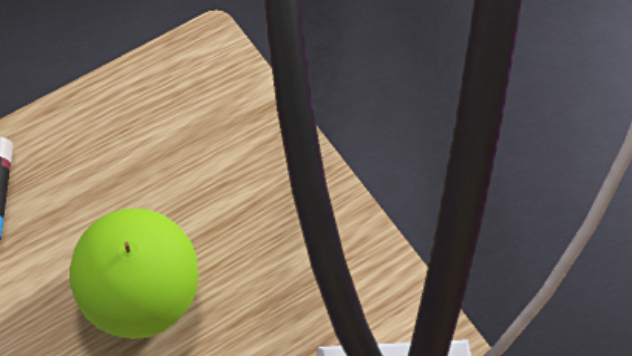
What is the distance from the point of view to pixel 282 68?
1.098ft

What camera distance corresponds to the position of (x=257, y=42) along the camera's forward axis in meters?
0.664

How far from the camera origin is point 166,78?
0.642 metres

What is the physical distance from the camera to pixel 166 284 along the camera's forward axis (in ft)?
1.666

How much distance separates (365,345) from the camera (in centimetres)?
36.4

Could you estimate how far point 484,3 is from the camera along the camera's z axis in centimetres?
28.0

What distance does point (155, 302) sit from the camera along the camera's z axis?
50.6cm
